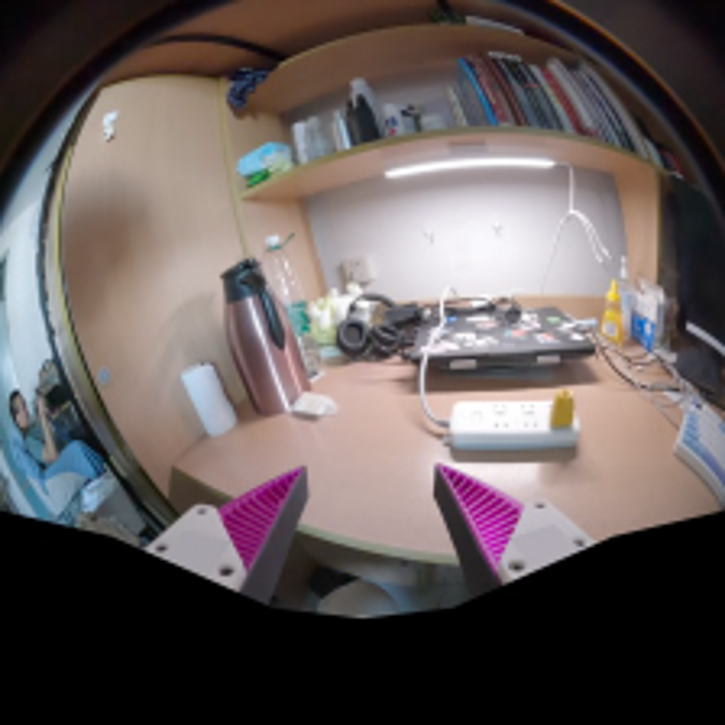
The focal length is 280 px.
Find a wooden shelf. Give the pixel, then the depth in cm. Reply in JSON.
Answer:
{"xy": [438, 153], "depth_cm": 44.6}

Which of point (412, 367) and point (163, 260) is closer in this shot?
point (163, 260)

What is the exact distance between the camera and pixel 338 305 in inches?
28.17

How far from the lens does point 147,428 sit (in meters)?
0.36

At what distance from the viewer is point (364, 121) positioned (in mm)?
406

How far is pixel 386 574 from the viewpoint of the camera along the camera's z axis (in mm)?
676

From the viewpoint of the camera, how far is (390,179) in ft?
2.49

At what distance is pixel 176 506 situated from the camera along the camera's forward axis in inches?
15.13

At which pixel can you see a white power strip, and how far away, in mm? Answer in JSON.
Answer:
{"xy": [513, 422], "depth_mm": 319}

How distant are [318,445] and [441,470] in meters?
0.30

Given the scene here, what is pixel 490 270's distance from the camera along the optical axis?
30.96 inches

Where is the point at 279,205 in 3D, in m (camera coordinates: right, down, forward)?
(-0.234, -0.440, 0.686)

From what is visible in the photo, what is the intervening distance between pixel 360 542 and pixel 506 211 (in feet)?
2.91

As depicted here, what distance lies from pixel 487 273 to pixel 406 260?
0.26 meters

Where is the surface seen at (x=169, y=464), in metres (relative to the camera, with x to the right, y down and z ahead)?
(-0.349, 0.185, 0.396)

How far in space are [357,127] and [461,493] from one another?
596 mm

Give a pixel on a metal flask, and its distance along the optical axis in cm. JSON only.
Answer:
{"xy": [254, 334], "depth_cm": 46.1}

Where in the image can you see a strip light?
[470,163]

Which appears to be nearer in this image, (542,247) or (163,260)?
(163,260)

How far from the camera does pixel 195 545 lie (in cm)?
6.7

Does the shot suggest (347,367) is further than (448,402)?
Yes

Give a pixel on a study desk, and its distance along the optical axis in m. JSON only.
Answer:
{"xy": [373, 461], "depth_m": 0.358}
